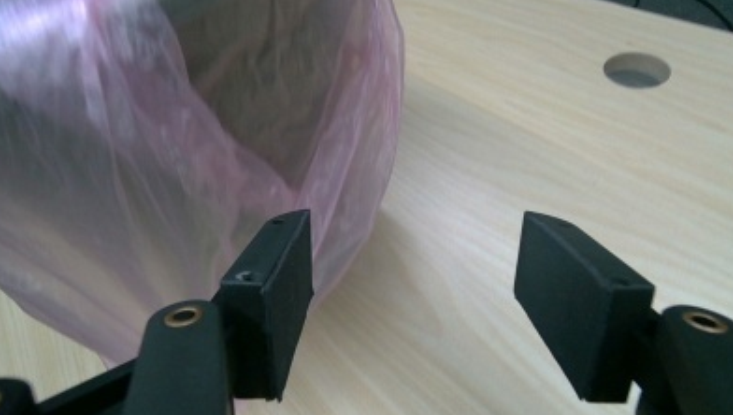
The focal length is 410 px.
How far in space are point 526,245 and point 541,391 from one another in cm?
14.8

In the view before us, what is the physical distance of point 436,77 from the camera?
377 mm

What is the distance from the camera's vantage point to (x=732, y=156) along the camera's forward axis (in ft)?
0.879

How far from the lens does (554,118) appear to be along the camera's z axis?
318 millimetres

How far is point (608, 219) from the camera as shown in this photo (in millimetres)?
258

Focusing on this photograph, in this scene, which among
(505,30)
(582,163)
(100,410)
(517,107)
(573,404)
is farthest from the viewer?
(505,30)

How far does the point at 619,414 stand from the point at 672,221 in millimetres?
126

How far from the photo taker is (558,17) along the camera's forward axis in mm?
398

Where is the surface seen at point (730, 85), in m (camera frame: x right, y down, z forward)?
(0.280, -0.095, 0.305)

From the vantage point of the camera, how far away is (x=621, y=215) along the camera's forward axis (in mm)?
258

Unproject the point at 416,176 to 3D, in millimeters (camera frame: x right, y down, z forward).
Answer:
(38, -24, 310)

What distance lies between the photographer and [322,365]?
9.38 inches

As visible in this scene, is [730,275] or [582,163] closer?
[730,275]

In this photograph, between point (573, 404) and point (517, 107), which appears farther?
point (517, 107)

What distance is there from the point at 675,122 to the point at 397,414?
28.5 cm

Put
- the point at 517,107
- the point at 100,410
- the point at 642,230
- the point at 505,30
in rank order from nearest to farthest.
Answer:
the point at 100,410 → the point at 642,230 → the point at 517,107 → the point at 505,30

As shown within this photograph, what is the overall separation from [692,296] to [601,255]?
0.660ft

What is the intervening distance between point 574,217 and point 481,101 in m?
0.134

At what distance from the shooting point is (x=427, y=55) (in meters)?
0.401

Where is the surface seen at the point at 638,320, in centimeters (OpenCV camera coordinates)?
(4.7, 2.0, 6.9)

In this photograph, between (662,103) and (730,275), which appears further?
(662,103)

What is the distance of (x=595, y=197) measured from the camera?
270 mm

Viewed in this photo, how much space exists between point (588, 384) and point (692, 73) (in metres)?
0.361
